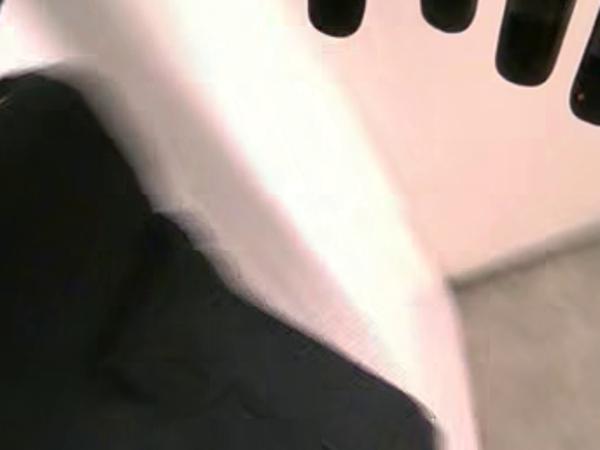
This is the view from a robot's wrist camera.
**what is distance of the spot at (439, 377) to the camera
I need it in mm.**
678 millimeters

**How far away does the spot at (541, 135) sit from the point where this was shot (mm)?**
756 millimeters

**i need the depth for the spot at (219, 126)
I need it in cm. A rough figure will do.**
43 centimeters

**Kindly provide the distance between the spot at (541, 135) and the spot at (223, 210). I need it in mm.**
485 millimeters

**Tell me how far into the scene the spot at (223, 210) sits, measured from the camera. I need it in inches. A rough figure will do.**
15 inches

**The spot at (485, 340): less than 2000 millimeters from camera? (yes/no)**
yes

